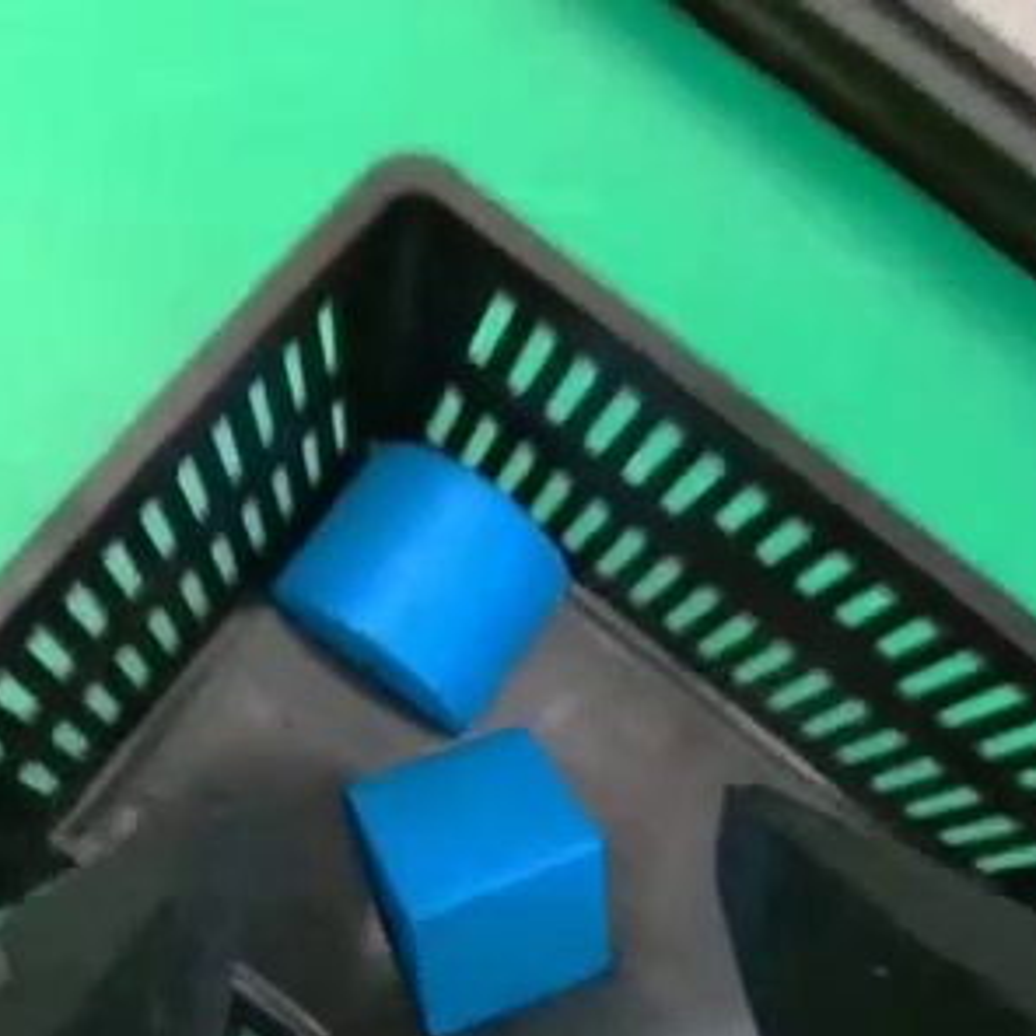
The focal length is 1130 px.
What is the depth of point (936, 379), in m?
0.20
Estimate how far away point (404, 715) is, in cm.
18.1
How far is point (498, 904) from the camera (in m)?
0.16
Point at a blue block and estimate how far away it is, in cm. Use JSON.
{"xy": [481, 838], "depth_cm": 16.0}
